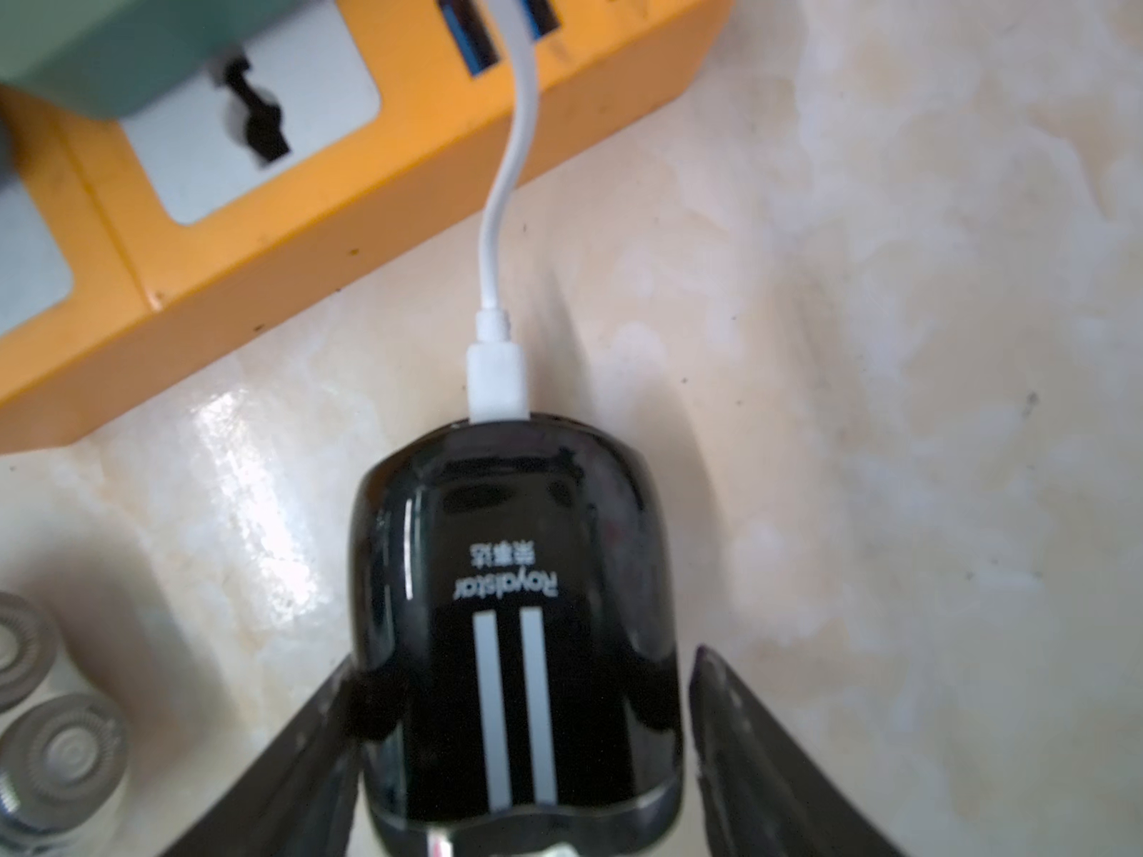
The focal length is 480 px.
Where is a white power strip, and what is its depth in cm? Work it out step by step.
Pixel: (310, 73)
Edge pixels: (147, 174), (358, 51)
Apparent span = sqrt((358 - 147)^2 + (174 - 51)^2) = 244 px
Real span: about 3.4 cm
Depth = focal length * real span / apparent span = 480 * 3.4 / 244 = 6.7 cm
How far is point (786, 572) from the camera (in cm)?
10.7
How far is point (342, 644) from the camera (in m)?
0.11
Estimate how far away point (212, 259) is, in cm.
7.0
